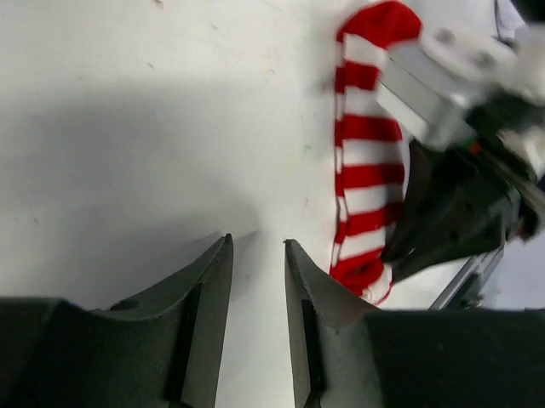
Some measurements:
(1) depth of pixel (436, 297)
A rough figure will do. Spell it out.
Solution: Forty-one centimetres
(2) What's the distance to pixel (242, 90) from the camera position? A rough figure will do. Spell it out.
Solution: Fifteen centimetres
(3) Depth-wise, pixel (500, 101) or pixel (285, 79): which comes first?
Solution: Pixel (500, 101)
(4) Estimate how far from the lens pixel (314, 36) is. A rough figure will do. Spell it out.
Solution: Nineteen centimetres
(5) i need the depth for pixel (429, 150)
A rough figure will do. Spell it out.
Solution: Eighteen centimetres
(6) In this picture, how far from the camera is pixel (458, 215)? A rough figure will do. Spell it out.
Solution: Eighteen centimetres
